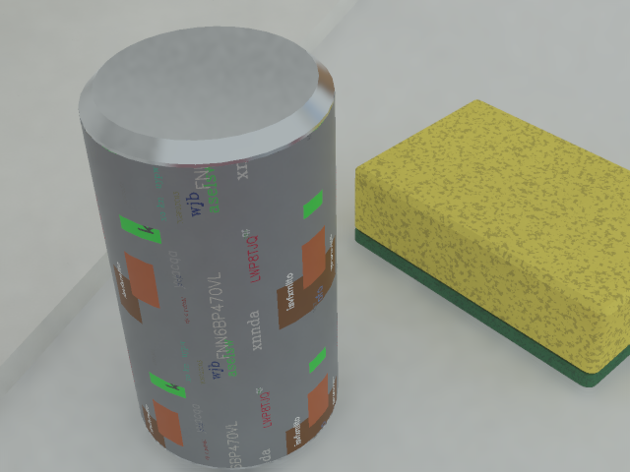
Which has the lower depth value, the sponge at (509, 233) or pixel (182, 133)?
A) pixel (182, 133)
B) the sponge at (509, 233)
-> A
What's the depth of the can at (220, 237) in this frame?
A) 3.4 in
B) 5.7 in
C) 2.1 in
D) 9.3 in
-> D
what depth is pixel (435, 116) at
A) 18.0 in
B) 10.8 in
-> A
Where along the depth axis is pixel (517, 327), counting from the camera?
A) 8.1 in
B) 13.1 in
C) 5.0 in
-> B
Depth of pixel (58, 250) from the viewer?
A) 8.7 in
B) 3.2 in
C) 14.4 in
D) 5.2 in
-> C
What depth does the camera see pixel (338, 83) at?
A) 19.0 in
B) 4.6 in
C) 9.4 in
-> A
